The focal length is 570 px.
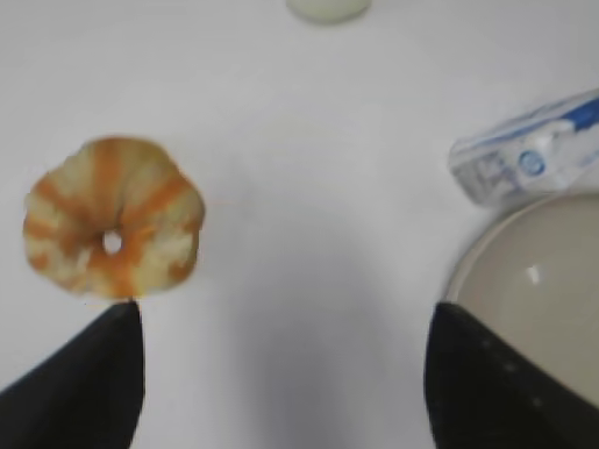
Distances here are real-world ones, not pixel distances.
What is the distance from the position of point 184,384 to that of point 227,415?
32 millimetres

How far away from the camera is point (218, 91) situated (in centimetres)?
36.6

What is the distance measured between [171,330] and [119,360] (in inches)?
10.08

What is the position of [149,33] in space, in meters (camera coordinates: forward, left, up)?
(0.364, 0.098, 0.125)

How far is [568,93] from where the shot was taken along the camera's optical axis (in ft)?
1.306

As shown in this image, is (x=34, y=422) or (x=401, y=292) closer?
(x=34, y=422)

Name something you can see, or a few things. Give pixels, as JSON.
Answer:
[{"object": "bread ring", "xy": [112, 233]}]

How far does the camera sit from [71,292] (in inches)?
12.67

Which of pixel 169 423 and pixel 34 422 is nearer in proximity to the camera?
pixel 34 422

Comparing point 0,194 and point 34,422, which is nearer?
point 34,422

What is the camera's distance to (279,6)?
37.6 cm

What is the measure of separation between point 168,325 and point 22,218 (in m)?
0.111

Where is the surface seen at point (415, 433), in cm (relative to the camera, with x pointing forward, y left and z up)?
(36.7, -7.2, -12.9)

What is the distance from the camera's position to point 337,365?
1.192 feet

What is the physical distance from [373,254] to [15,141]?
9.30 inches

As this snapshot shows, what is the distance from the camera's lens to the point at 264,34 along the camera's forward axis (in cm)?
37.3

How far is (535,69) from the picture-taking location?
396 mm

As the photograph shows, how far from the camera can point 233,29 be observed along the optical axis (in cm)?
37.0
